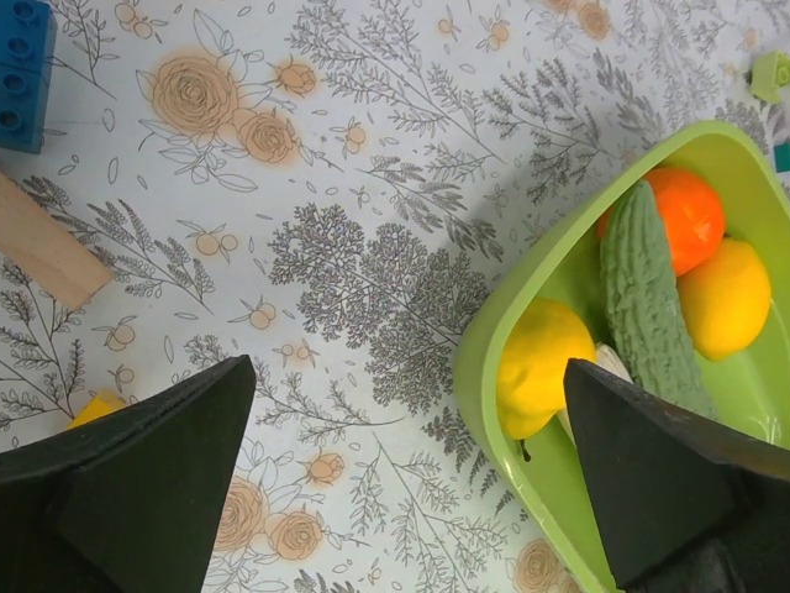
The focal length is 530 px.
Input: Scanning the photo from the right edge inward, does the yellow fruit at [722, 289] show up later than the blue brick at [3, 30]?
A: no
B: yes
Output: A
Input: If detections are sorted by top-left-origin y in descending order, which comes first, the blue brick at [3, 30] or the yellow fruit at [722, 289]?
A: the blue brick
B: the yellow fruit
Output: B
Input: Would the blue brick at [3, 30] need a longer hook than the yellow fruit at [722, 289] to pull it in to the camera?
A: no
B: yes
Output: A
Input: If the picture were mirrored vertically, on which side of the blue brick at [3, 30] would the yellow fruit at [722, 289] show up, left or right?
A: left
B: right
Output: B
